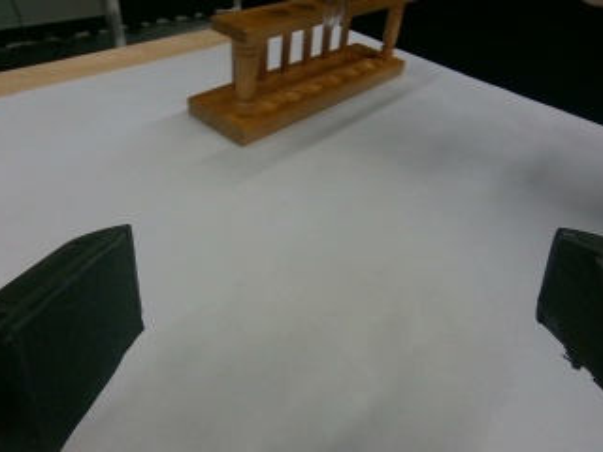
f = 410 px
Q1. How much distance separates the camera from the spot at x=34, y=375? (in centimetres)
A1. 5.9 cm

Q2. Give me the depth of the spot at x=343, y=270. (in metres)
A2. 0.233 m

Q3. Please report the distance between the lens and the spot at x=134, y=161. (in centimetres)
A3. 28.9 cm

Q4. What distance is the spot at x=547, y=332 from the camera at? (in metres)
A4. 0.216 m

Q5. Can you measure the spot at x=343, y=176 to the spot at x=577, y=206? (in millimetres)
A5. 177 mm

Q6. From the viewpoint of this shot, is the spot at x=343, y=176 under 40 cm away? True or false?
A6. True

